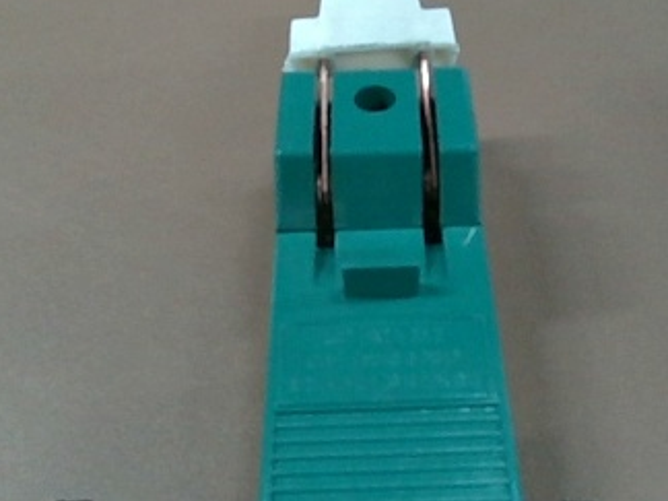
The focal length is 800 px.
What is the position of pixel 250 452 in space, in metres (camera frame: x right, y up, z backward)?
(-0.017, -0.042, -0.169)

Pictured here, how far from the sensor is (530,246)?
201 mm

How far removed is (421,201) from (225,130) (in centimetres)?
9.3

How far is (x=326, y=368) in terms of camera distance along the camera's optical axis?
0.481ft

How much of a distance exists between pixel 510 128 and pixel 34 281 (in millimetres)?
136

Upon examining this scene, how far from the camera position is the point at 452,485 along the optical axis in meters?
0.131

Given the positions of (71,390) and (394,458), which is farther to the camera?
(71,390)

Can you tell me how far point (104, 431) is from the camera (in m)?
0.175

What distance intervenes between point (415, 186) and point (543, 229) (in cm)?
5.9

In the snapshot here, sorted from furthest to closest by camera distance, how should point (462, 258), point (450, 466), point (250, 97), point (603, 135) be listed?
point (250, 97), point (603, 135), point (462, 258), point (450, 466)

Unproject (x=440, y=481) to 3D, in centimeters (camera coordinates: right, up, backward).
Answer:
(1.8, -3.8, -13.2)

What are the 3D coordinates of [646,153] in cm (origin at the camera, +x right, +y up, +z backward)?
(8.8, 2.7, -22.0)

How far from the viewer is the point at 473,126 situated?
0.161m

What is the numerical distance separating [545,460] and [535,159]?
0.091 metres

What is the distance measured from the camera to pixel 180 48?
0.873 ft

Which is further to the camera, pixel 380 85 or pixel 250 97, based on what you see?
pixel 250 97

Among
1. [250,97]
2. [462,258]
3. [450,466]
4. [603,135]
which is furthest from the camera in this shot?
[250,97]

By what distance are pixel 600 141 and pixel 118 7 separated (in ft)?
0.564

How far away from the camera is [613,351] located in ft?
0.586

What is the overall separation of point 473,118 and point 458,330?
0.045 metres

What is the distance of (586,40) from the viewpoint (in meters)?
0.256

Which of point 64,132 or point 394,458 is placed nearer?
point 394,458

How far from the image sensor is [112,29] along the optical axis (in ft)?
0.905
